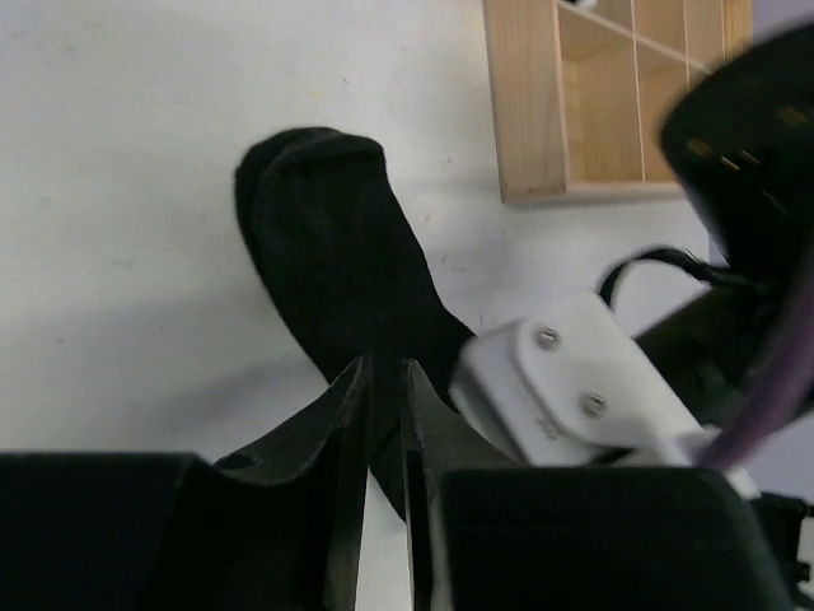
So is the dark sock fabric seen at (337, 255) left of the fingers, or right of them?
Left
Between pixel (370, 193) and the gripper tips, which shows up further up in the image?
Pixel (370, 193)
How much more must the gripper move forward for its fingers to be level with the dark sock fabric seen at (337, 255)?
9.7cm
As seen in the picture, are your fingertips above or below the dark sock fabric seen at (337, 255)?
Below
